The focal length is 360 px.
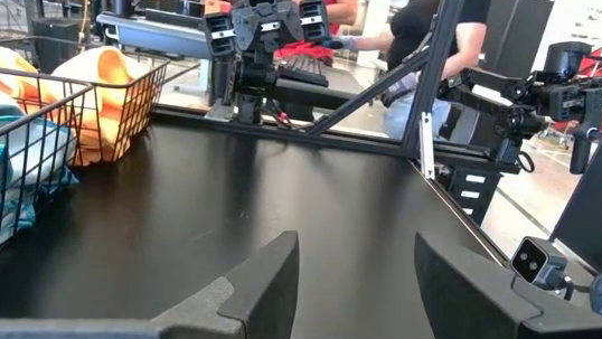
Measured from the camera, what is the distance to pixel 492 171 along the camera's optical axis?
824mm

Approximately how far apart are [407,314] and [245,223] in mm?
214

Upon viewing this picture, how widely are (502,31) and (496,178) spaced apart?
3.811m

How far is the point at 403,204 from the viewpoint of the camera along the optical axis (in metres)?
0.568

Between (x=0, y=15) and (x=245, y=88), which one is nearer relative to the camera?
(x=245, y=88)

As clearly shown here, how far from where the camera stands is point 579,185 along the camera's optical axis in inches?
95.15

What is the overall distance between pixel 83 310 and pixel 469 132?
261.3 cm

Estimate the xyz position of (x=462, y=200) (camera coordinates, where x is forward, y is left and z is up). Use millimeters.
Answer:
(847, -391, -75)

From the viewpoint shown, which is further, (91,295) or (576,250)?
(576,250)

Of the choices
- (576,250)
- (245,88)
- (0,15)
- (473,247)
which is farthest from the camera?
(0,15)

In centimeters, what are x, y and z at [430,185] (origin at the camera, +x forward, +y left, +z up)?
(66.3, -24.3, -2.9)

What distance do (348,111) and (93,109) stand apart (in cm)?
47.2

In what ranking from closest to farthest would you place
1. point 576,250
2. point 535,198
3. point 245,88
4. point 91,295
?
point 91,295, point 245,88, point 576,250, point 535,198

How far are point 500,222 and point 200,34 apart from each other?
268.5 cm

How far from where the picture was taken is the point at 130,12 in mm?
1084

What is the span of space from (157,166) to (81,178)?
99 mm

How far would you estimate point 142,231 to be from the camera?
1.308 feet

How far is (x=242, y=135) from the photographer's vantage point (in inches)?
29.15

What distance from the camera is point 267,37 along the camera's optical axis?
566 mm

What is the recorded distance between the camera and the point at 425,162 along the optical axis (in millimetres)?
723

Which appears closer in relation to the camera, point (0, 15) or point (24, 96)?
point (24, 96)

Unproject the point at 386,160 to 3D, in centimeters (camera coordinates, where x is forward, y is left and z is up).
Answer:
(75.4, -18.1, 1.9)

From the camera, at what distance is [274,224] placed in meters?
0.451
